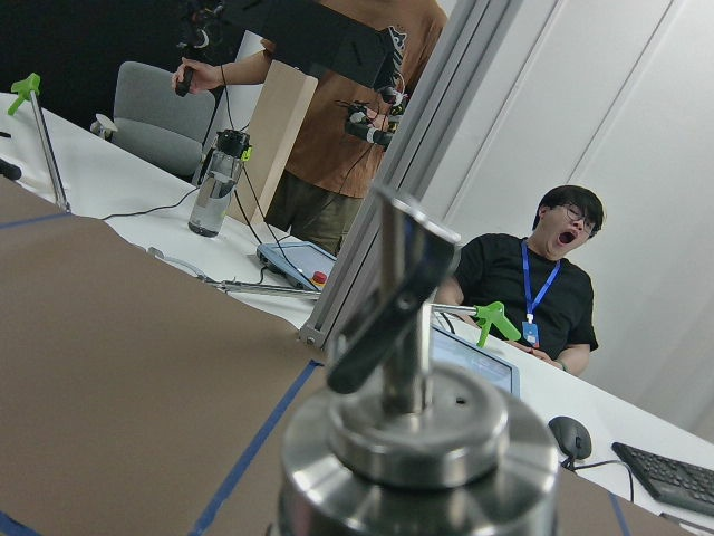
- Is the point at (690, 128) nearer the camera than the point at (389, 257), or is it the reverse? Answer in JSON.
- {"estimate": "point at (389, 257)"}
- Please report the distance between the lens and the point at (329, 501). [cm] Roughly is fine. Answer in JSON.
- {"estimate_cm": 16}
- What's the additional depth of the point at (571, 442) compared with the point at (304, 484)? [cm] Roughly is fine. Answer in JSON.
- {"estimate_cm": 74}
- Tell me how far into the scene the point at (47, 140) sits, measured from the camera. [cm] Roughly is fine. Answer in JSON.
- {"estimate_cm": 105}
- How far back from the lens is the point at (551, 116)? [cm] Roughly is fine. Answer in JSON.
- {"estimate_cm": 231}
